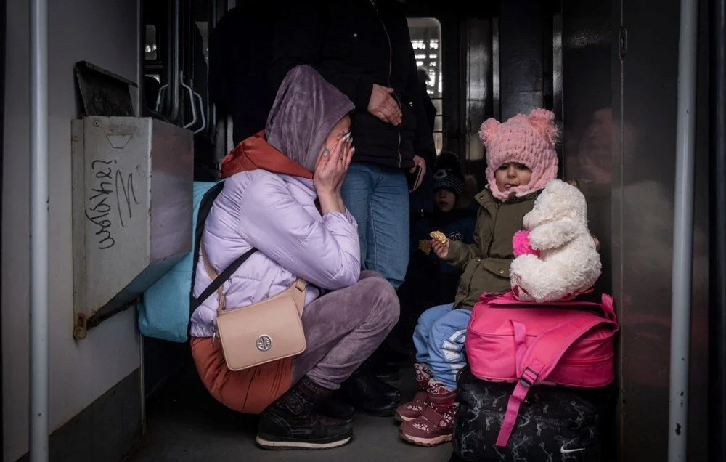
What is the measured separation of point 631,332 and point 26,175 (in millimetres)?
1830

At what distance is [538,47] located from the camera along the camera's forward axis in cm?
396

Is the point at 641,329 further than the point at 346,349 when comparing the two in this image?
No

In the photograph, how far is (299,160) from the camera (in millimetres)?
2463

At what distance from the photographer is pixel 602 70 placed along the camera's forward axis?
2.24m

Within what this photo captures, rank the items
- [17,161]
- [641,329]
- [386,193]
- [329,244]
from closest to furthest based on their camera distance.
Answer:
1. [17,161]
2. [641,329]
3. [329,244]
4. [386,193]

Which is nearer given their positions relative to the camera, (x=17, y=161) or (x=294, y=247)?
(x=17, y=161)

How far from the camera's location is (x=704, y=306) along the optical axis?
60.7 inches

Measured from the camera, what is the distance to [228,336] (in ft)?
6.91

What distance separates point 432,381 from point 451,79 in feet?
9.46

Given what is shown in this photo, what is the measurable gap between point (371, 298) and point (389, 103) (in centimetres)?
91

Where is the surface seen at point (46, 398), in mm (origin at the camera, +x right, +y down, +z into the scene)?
(-751, 397, 1485)

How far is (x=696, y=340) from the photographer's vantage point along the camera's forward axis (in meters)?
1.58

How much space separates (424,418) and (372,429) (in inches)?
10.0

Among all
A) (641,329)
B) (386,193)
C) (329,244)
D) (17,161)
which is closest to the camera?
(17,161)

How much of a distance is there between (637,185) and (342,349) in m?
1.19

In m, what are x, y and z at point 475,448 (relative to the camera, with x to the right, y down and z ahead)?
(0.36, 0.70, 2.01)

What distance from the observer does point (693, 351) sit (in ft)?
5.19

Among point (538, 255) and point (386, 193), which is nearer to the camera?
point (538, 255)

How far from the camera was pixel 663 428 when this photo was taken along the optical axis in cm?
181

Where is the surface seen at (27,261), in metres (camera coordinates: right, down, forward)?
(-0.89, 0.08, 1.65)

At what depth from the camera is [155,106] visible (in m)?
3.10

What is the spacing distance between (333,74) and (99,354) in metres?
1.50
